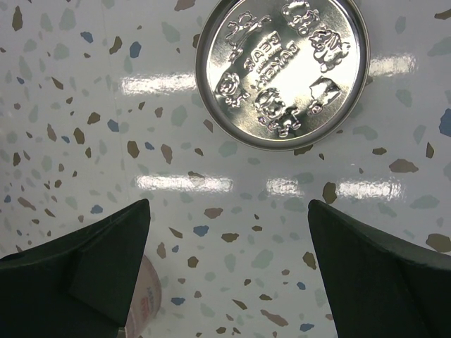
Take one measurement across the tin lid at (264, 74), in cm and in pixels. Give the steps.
Physical size ≈ 14.0 cm
Edge pixels: (196, 74), (366, 74)
Size in the image = 366 − 196 = 170 px
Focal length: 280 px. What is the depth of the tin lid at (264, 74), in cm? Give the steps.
Depth = focal length × physical size / size in the image = 280 × 14.0 / 170 = 23.1 cm
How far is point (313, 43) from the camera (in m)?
0.218
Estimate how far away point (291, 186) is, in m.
0.256
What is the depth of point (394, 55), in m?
0.208
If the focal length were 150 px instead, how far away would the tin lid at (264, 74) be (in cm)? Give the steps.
Depth = focal length × physical size / size in the image = 150 × 14.0 / 170 = 12.4 cm
